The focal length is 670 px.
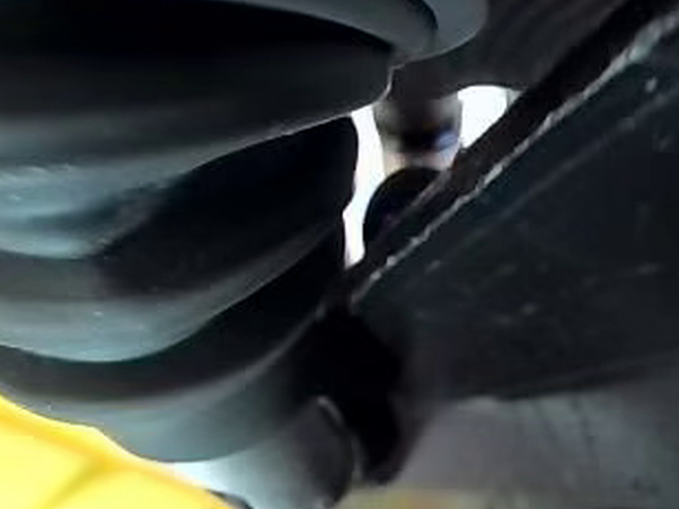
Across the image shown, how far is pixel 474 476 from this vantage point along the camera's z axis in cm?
8.3

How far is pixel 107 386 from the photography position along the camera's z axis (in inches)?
3.03

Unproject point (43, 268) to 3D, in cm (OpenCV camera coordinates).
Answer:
(-2.6, 0.2, 6.5)

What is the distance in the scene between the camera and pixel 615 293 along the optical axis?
0.062 metres

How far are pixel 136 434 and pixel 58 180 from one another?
43 mm

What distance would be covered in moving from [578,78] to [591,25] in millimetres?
28

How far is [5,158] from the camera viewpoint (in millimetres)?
50

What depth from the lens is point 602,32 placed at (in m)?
0.049

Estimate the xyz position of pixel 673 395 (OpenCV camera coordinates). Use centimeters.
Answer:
(3.3, 1.4, 6.1)

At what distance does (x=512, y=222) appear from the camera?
0.206 feet

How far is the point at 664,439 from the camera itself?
61 millimetres

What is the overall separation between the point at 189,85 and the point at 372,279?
3.4 centimetres

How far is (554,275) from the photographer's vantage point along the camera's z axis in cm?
6.5

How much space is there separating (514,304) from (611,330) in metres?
0.011

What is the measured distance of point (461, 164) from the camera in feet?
0.218

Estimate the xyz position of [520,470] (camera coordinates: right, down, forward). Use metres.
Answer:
(0.022, 0.026, 0.076)
